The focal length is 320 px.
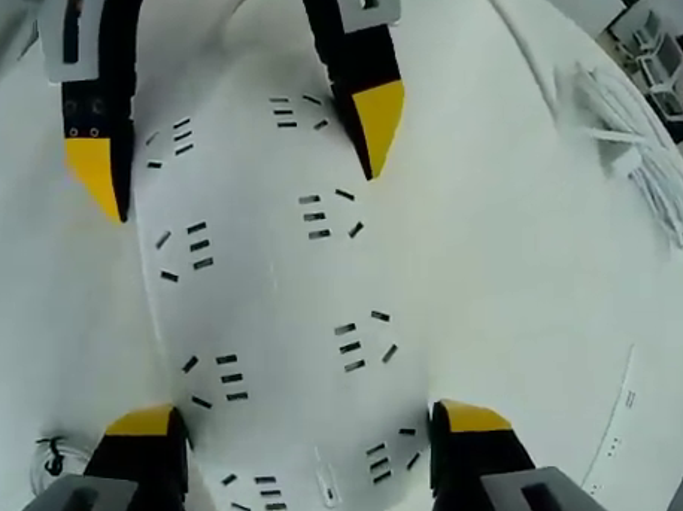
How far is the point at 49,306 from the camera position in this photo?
10.4cm

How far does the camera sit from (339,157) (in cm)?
12.0

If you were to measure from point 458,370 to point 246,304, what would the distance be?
10.2 centimetres

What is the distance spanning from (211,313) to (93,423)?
9.4 cm

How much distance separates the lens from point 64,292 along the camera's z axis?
10.7cm

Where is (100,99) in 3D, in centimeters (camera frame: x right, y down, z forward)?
(-7.6, -5.4, 7.1)

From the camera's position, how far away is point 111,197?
0.098 m

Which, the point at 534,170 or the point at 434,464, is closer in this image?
the point at 434,464

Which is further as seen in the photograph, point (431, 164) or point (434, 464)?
point (431, 164)

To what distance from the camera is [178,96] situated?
0.362 feet

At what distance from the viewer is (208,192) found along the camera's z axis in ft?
0.342

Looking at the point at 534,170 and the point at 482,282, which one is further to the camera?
the point at 534,170

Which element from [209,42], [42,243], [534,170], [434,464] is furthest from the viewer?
[534,170]

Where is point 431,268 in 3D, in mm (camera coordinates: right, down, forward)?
(42, 6, 142)

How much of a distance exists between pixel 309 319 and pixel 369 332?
0.021m

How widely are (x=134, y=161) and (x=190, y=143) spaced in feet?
0.088

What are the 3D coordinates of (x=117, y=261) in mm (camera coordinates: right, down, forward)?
(-100, 1, 116)

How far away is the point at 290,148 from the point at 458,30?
0.192m

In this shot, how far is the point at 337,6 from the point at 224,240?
0.282 feet

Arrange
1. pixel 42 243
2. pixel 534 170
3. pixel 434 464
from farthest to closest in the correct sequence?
pixel 534 170, pixel 42 243, pixel 434 464

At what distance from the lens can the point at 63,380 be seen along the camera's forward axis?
9.8cm

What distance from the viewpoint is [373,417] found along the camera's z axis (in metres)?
0.097

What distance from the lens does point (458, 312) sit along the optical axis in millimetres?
140
